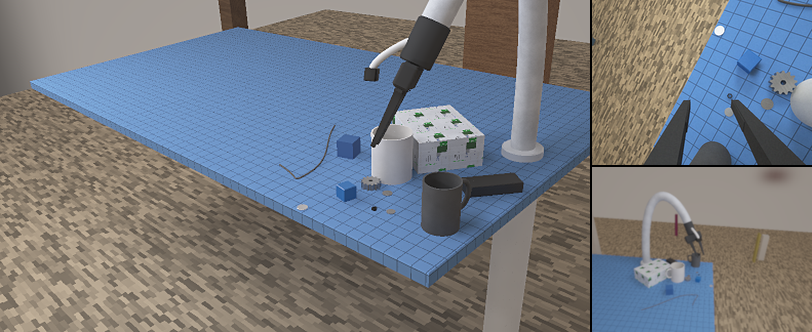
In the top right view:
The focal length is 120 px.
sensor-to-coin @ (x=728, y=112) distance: 248 millimeters
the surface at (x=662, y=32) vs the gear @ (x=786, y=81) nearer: the gear @ (x=786, y=81)
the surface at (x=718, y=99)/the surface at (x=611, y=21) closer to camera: the surface at (x=718, y=99)
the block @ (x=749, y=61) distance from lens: 218 millimeters
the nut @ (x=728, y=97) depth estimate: 248 millimeters
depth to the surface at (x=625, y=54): 1458 millimeters
